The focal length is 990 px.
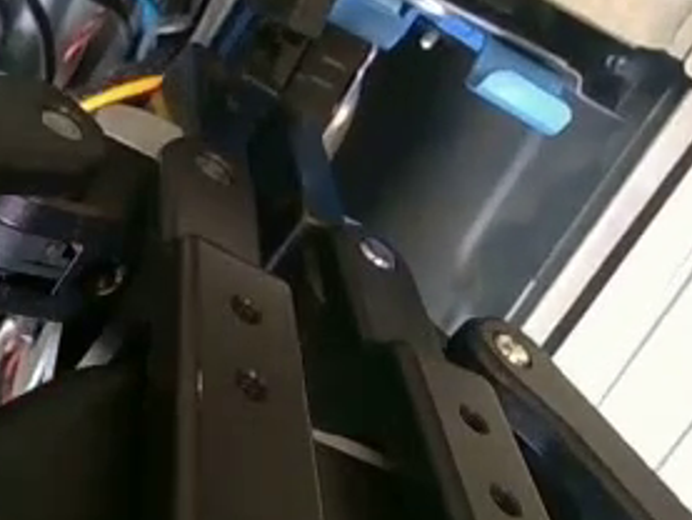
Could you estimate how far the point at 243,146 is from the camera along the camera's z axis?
5.70 inches

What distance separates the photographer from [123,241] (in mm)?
108

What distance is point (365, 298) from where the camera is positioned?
0.116m

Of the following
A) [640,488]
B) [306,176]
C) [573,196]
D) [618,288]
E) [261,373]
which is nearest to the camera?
[261,373]

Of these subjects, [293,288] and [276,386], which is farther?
[293,288]

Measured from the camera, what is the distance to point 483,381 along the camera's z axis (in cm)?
10.5

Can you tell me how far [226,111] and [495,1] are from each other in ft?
0.148

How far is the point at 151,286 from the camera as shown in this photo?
9.8 cm

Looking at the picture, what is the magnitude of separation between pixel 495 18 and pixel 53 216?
0.087 meters

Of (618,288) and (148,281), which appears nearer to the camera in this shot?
(148,281)

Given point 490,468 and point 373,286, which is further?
point 373,286

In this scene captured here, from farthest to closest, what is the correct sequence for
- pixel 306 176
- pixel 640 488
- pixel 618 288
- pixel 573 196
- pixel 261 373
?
pixel 618 288
pixel 573 196
pixel 306 176
pixel 640 488
pixel 261 373

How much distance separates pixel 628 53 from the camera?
164 millimetres

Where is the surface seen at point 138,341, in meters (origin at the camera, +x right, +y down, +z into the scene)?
(-0.020, 0.008, 0.095)

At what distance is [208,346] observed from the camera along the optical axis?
85mm

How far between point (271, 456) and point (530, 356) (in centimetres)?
5.3

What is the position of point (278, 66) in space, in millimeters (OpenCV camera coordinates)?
(-11, -31, 158)

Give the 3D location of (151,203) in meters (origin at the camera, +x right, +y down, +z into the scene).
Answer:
(-0.022, -0.006, 0.112)

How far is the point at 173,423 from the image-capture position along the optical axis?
7.6cm

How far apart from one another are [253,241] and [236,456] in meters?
0.042

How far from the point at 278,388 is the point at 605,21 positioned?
0.089 m

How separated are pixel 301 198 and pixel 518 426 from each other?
40 mm

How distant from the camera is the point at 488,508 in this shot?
0.279ft
